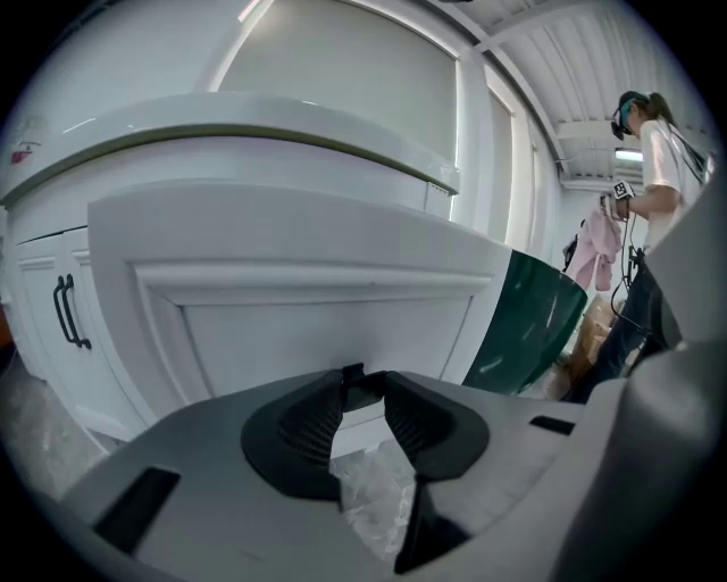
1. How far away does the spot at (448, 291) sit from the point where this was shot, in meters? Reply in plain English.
From the lens, the spot at (448, 291) is about 0.107 m away.
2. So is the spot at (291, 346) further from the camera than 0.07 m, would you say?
yes
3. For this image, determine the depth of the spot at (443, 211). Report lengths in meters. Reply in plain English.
The spot at (443, 211) has a depth from the camera of 0.258 m.
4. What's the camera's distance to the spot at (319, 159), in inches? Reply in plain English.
Relative to the camera, the spot at (319, 159) sits at a depth of 6.5 in.
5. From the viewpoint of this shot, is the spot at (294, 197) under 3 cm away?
no
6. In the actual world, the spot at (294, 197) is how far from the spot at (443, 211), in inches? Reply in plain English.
The direct distance between the spot at (294, 197) and the spot at (443, 211) works out to 10.7 in.
